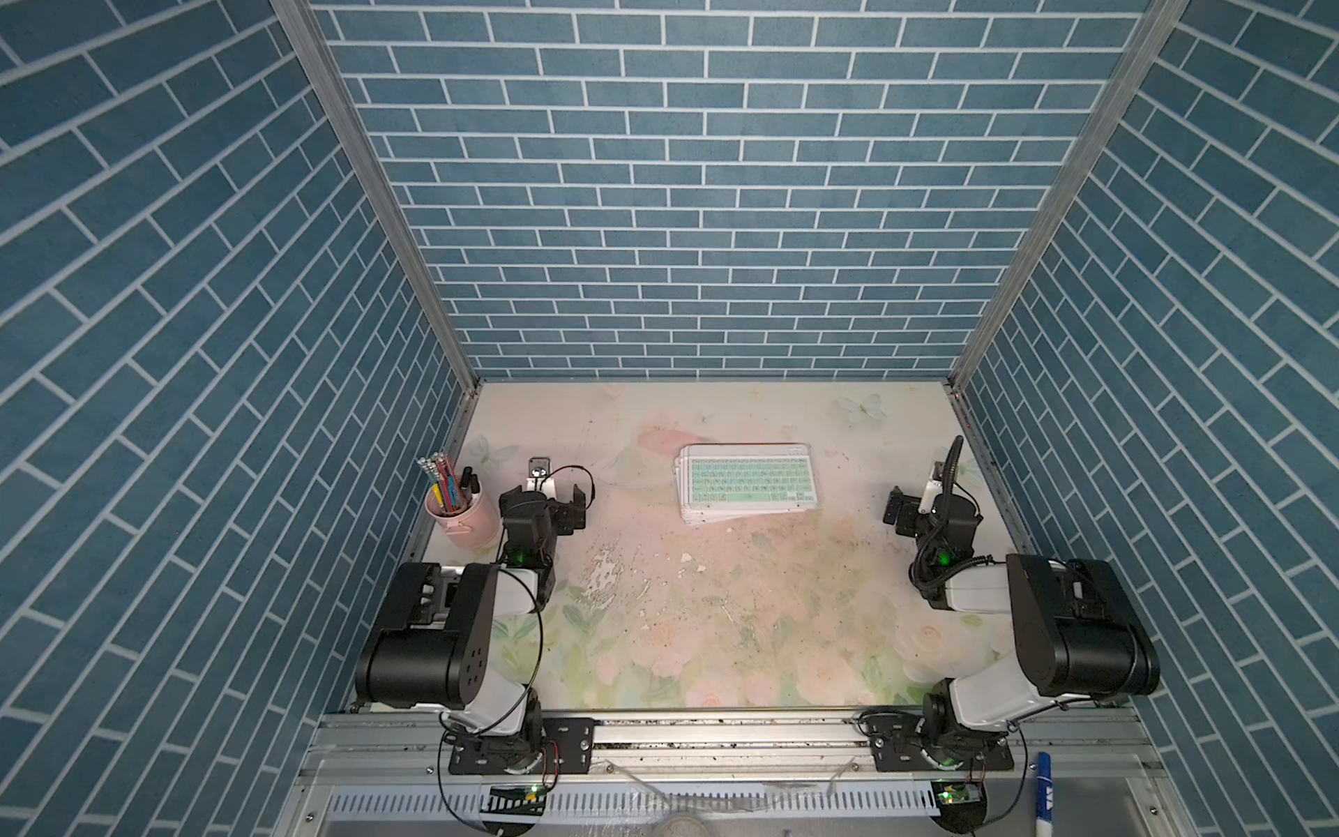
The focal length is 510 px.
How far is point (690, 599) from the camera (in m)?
0.898
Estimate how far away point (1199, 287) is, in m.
0.676
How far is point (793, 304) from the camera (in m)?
1.110
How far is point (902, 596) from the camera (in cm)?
90.5
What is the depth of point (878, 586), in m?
0.922
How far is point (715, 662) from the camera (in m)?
0.834
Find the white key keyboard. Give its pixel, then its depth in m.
(691, 517), 0.986 m
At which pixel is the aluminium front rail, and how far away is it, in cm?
(1104, 747), 77.3 cm
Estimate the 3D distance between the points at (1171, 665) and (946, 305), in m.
0.728
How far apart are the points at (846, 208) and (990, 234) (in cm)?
29.5
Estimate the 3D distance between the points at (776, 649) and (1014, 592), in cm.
42.7
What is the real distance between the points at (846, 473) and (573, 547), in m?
0.574
